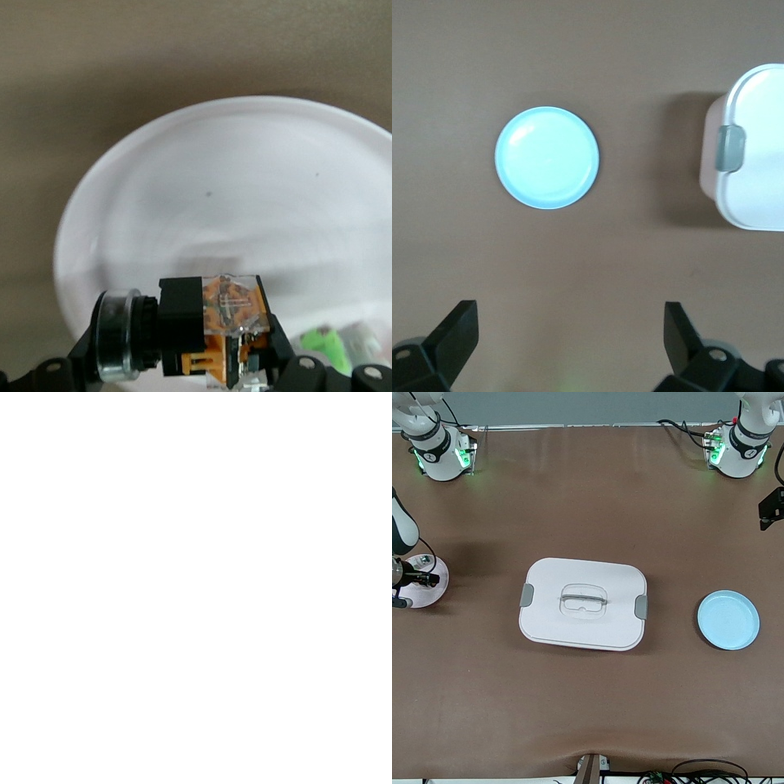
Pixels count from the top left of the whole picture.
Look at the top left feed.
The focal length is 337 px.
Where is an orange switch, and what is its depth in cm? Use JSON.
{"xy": [207, 330], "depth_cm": 11.7}
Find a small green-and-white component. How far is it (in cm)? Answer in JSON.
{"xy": [336, 345], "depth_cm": 17.3}
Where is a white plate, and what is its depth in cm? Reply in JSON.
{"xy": [275, 221], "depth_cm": 16.0}
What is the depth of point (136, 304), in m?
0.128
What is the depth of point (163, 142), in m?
0.144
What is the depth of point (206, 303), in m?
0.129
